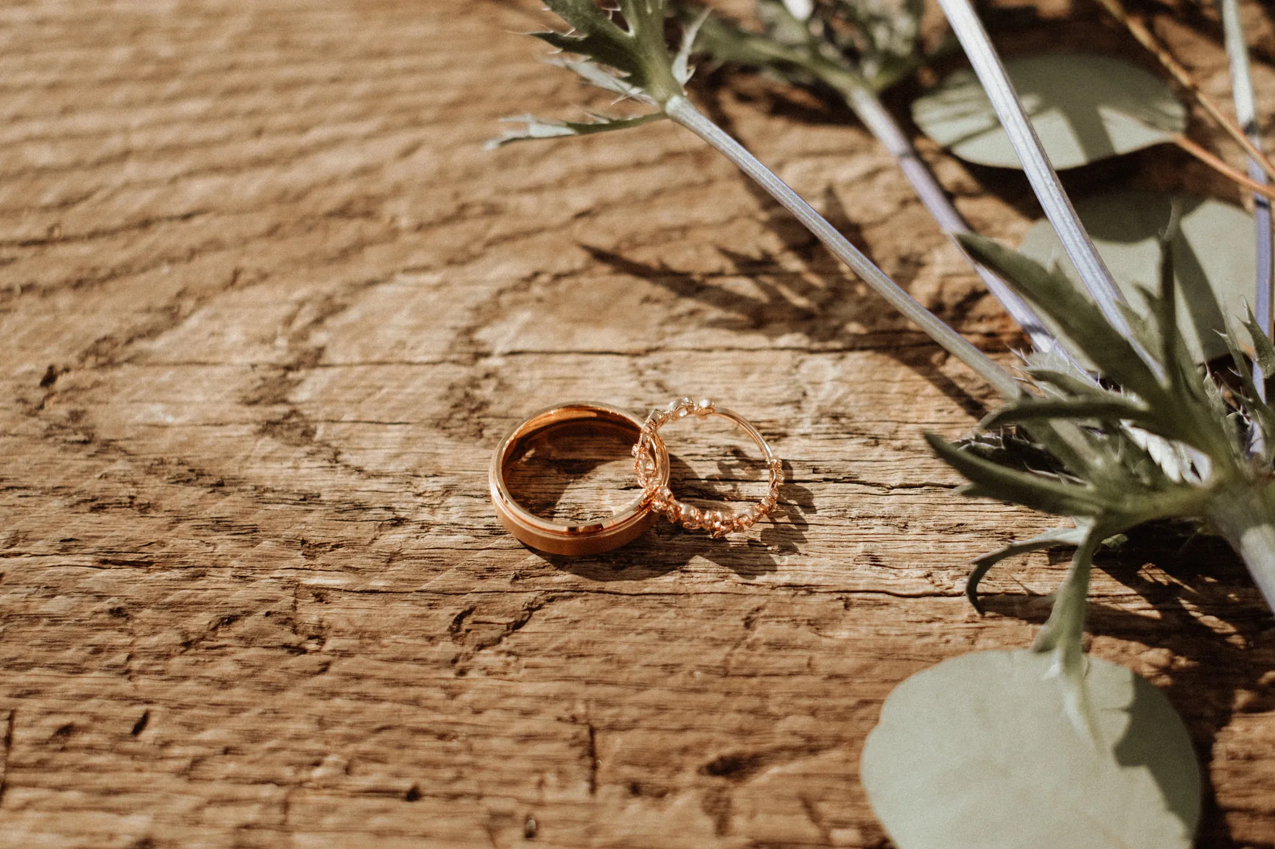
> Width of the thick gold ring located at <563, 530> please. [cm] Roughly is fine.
2 cm.
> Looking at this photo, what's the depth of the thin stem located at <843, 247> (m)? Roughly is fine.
0.16 m.
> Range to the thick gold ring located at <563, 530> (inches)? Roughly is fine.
6 in.
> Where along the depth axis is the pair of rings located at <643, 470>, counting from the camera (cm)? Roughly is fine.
17 cm.
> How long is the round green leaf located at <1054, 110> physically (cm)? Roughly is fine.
4 cm.
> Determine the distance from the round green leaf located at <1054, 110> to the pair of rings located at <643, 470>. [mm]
90 mm.
